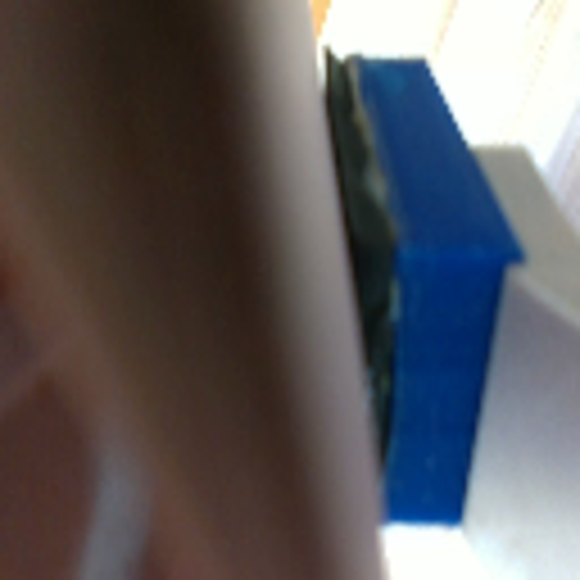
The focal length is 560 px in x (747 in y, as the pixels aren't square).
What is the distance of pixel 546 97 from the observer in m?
0.560

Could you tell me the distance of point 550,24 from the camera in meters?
0.541

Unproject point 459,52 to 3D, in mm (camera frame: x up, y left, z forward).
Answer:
(171, -163, 544)

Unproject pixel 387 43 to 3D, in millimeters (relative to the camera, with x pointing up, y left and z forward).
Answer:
(176, -93, 539)

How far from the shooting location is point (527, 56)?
0.548 meters

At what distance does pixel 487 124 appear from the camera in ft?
1.853

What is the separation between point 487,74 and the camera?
552 mm

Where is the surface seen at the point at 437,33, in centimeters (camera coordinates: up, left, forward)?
(18.2, -14.0, 53.9)

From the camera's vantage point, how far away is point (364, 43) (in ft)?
1.768

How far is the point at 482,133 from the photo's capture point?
0.568 meters

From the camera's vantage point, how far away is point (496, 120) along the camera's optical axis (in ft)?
1.851

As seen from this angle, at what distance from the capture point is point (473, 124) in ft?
1.852
